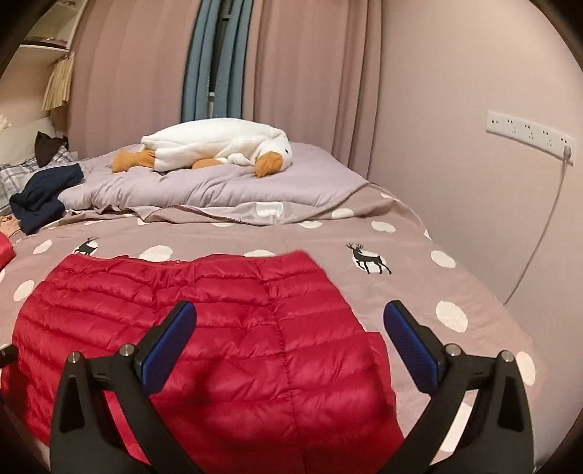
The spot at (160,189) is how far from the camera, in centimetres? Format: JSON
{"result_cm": 48.4}
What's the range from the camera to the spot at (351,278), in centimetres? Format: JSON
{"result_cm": 35.3}
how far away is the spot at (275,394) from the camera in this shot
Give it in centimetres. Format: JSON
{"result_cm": 12.5}
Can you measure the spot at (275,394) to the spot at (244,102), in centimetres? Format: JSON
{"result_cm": 132.0}
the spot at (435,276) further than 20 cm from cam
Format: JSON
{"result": true}
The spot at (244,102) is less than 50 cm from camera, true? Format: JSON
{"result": false}
